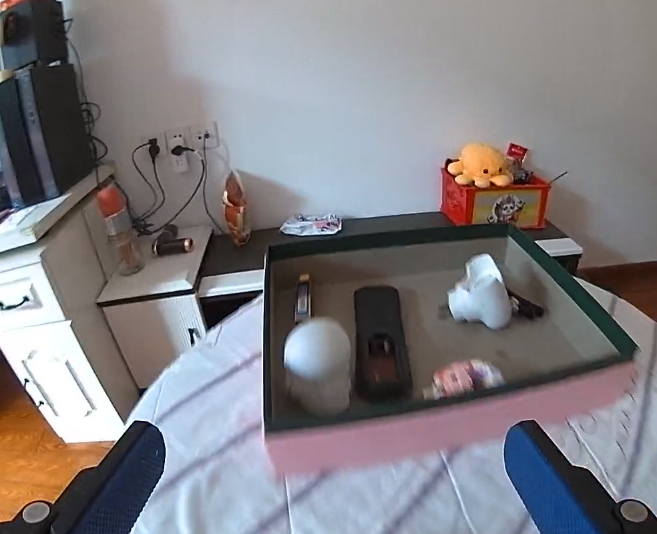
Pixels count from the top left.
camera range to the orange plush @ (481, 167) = 117.6 centimetres.
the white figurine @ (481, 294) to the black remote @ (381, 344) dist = 10.0 centimetres.
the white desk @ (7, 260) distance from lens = 76.1 centimetres.
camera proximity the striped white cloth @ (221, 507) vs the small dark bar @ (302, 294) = The striped white cloth.
